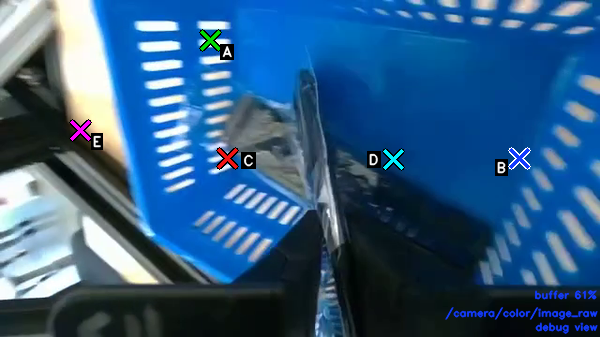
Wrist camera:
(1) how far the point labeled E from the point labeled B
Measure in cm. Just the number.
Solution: 29.7
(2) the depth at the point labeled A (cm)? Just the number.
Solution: 13.8
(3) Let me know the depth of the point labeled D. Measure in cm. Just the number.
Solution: 12.6
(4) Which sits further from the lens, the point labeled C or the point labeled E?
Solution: point labeled E
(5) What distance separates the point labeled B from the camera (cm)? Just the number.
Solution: 10.4
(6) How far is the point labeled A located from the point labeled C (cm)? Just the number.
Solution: 5.9
